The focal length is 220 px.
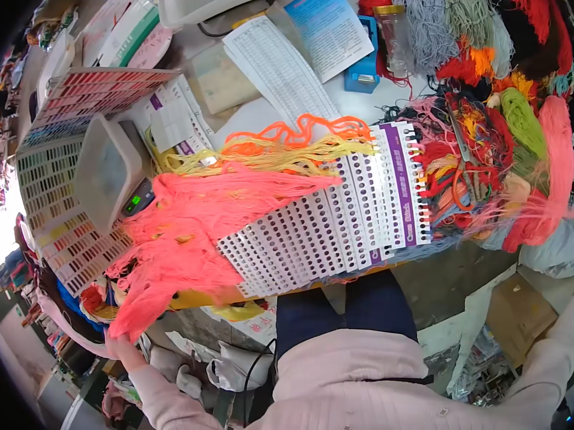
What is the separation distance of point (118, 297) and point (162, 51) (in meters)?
0.736

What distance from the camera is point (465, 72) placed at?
9.85 inches

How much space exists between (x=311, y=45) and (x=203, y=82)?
0.227m

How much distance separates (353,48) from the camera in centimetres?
28.0

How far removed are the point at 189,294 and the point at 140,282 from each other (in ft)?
0.556

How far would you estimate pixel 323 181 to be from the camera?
0.402 meters

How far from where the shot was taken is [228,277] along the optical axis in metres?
0.533

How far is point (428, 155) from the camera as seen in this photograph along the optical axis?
0.355m

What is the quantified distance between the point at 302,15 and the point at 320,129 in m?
0.254

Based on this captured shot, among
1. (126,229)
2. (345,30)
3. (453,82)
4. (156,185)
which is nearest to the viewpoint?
(345,30)

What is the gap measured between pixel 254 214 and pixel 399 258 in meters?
0.340

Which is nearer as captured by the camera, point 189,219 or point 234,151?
point 234,151

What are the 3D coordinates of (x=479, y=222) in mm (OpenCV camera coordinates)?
(440, 20, 364)

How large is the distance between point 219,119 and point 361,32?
32.8cm

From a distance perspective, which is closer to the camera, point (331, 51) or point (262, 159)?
point (331, 51)

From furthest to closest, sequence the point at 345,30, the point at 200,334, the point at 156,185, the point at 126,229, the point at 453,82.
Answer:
1. the point at 200,334
2. the point at 126,229
3. the point at 156,185
4. the point at 453,82
5. the point at 345,30

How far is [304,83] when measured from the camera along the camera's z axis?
36.0 centimetres

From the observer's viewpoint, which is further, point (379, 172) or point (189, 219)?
point (189, 219)

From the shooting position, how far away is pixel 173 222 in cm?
52.4

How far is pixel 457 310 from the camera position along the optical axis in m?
1.191

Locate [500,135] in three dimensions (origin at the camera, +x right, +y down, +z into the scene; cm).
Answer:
(44.0, -16.5, 27.2)

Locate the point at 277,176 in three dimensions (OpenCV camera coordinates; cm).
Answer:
(-1.8, -7.4, 41.7)

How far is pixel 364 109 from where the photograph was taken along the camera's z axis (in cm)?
38.1
